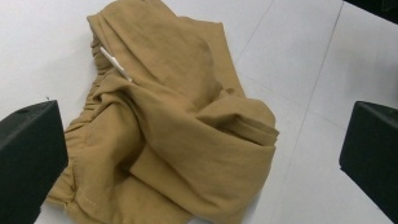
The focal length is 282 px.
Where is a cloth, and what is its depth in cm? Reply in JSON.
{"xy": [171, 126], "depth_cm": 17.5}
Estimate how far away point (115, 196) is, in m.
0.19
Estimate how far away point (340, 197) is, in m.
0.25
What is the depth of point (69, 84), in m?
0.26
